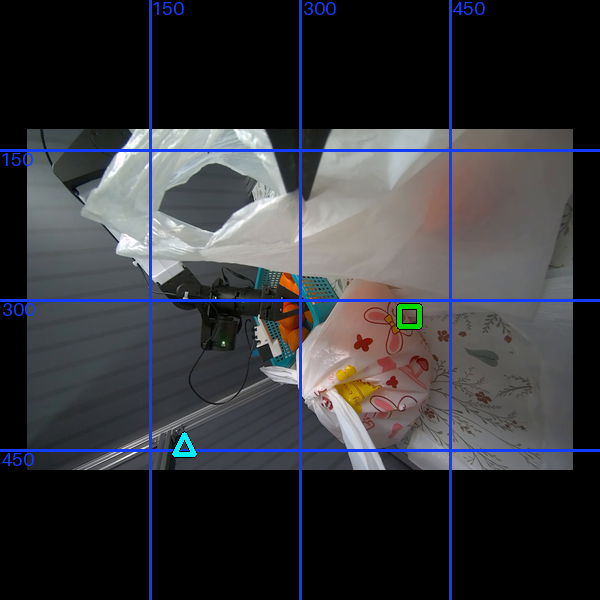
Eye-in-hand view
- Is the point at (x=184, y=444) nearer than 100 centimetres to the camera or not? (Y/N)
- Y
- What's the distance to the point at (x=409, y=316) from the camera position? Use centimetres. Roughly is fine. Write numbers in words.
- thirty centimetres
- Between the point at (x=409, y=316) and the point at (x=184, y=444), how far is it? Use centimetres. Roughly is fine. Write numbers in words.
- seventy-one centimetres
